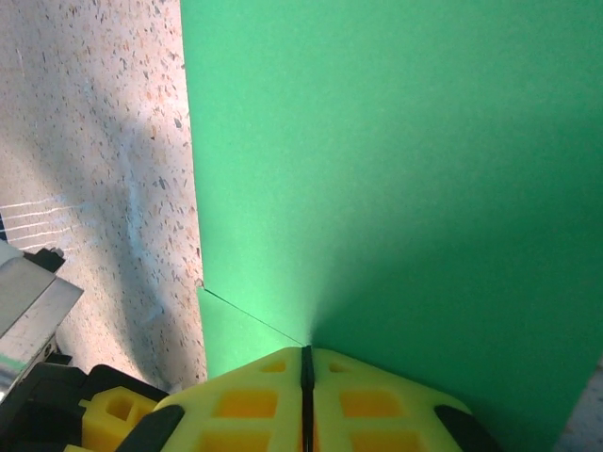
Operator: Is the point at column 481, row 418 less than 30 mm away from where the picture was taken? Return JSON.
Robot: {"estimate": false}
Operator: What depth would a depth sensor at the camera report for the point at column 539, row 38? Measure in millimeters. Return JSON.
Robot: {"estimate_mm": 47}
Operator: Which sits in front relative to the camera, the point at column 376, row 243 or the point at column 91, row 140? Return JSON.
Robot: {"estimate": "point at column 376, row 243"}
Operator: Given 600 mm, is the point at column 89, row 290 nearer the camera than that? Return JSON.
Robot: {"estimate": true}
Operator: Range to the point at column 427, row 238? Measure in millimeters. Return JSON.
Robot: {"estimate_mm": 64}
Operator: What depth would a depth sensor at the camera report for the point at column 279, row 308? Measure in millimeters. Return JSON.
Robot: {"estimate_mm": 99}
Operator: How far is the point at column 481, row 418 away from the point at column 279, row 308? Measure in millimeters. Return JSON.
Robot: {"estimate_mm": 52}
